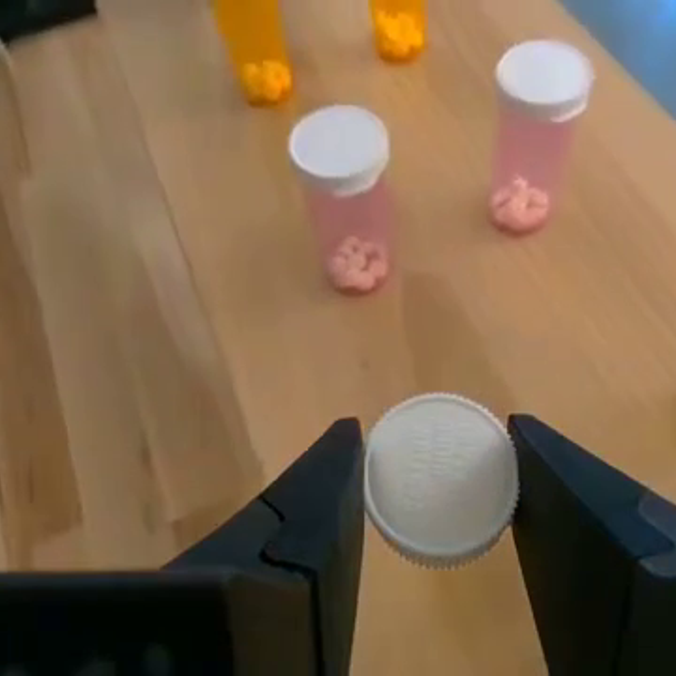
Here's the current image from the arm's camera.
[request] Find the distance between the pink medicine bottle near column 340, row 138 and the camera. Give it in millimeters.
[reply] 161 mm
[request] Width of the pink medicine bottle near column 340, row 138 please. Give it in millimeters.
[reply] 23 mm
